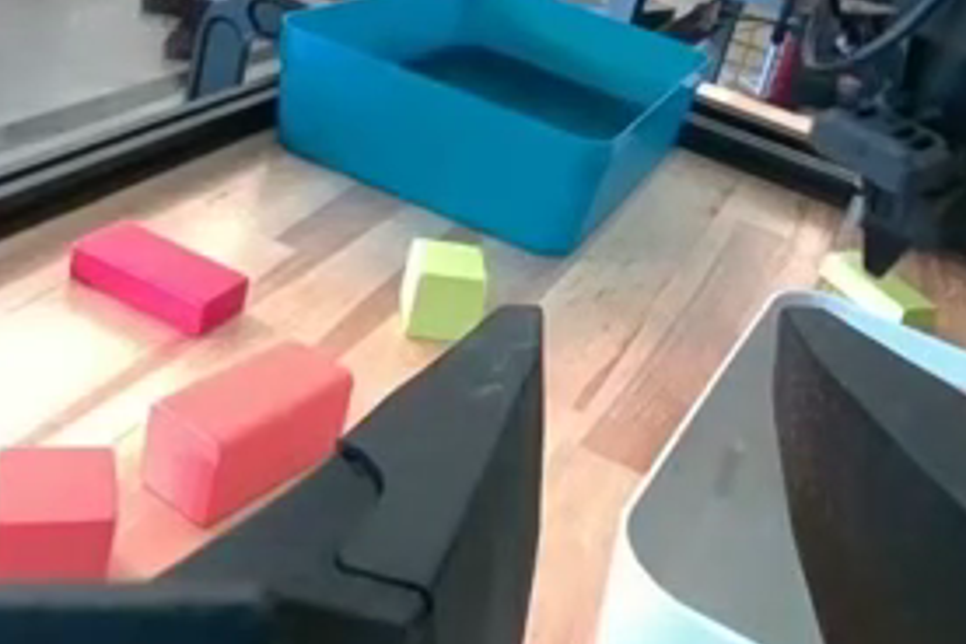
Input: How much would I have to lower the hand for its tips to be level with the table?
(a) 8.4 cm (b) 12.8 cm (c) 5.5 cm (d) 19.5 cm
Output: d
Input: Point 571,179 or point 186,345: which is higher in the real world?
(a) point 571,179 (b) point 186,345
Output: a
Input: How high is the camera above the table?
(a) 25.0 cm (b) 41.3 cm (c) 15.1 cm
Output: a
